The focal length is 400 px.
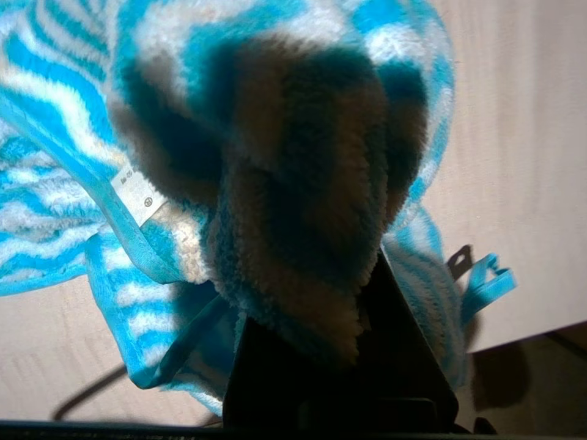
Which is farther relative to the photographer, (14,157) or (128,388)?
(128,388)

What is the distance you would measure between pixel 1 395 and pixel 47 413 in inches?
1.04

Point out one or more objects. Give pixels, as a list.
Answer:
- cloth (41, 140)

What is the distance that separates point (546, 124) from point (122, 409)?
0.296 meters

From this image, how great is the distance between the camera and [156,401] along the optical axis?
0.748 feet

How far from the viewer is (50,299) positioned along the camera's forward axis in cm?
20.8

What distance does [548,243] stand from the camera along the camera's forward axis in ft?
0.807

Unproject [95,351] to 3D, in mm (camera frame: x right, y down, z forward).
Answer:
(-111, 74, 216)

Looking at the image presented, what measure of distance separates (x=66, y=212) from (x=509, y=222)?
237 millimetres

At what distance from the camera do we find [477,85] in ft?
0.725

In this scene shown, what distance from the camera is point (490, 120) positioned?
226 millimetres

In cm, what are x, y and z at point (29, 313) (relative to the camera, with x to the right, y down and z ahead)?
(-14.3, 5.0, 20.8)

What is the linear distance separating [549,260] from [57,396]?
0.994 ft

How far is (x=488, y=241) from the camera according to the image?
0.786ft

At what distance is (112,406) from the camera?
22.4 cm

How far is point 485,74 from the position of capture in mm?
220
